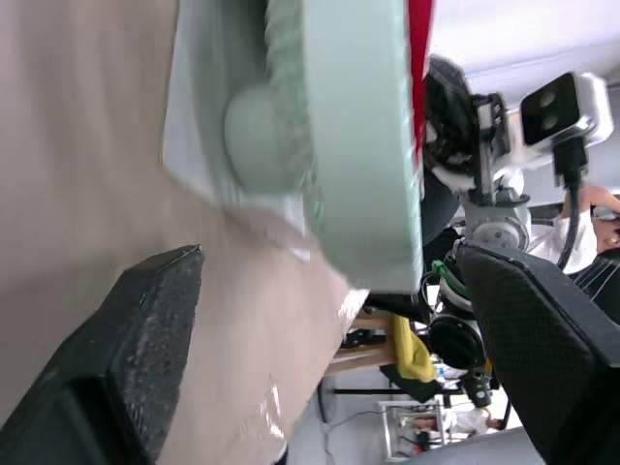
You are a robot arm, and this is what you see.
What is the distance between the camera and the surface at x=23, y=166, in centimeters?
7.1 cm

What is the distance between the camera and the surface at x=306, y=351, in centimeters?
21.1 cm

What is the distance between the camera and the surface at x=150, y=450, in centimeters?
6.5 cm

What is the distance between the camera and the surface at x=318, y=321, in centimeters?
23.9 cm

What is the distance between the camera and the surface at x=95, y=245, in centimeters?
8.2 cm

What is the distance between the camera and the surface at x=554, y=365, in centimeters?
6.4 cm

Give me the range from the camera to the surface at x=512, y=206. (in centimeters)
31.1 cm

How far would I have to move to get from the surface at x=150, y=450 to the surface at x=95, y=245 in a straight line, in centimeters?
4.3 cm

